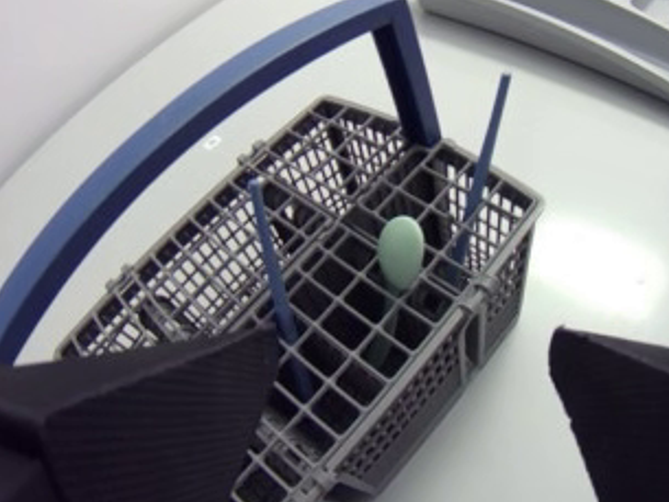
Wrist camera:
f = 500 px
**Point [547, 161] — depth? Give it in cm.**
Somewhere near 36.7 cm.

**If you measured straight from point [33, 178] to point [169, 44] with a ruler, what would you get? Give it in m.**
About 0.260 m, straight-line.

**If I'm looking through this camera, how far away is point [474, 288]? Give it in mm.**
Maybe 196 mm.

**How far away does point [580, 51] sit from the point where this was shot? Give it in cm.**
Roughly 39.9 cm from the viewpoint.

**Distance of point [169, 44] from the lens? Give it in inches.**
The camera is 24.7 in from point [169, 44].

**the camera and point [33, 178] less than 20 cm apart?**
Nope

